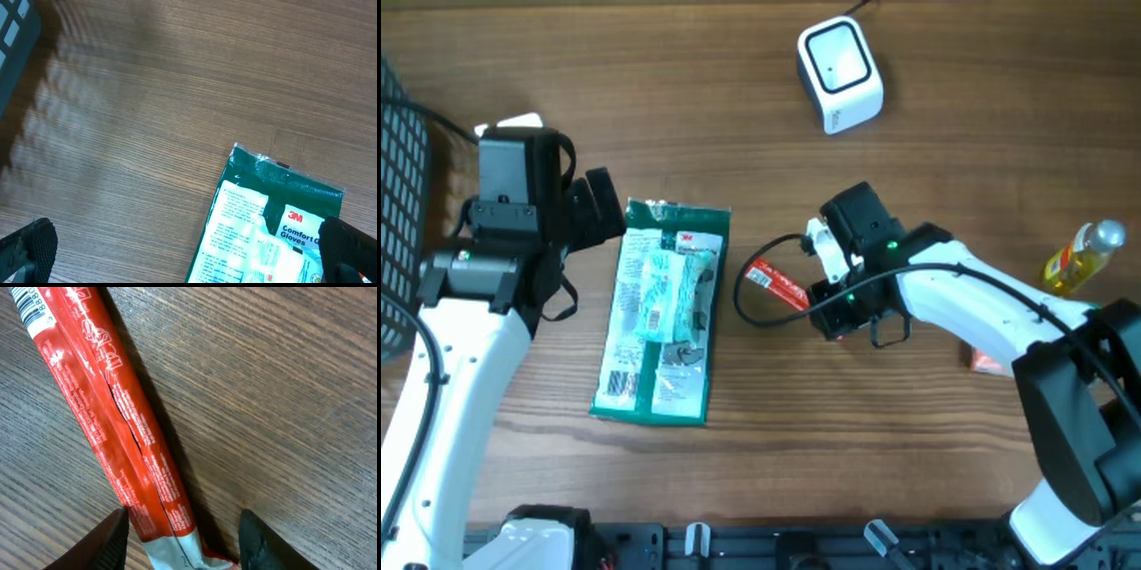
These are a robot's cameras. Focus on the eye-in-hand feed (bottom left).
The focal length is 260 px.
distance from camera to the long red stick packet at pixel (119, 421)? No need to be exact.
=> about 9 centimetres
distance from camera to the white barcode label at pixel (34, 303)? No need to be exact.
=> about 8 centimetres
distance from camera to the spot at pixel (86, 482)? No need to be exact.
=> about 11 centimetres
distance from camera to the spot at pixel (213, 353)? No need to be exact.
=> about 8 centimetres
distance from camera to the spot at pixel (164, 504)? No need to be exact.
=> about 9 centimetres
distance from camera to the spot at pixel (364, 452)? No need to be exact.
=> about 8 centimetres
